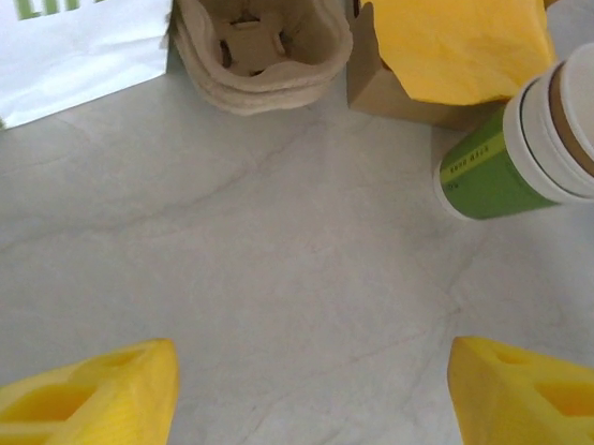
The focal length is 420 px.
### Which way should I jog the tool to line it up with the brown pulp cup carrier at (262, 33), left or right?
left

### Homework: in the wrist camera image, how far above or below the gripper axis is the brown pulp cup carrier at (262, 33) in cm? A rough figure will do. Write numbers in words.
five centimetres up

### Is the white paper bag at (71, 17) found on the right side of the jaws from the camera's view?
no

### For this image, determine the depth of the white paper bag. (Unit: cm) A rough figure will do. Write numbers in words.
twenty-one centimetres

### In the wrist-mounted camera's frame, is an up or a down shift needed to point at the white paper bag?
up

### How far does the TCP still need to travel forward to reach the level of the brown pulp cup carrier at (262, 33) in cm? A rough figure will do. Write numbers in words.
twenty-six centimetres

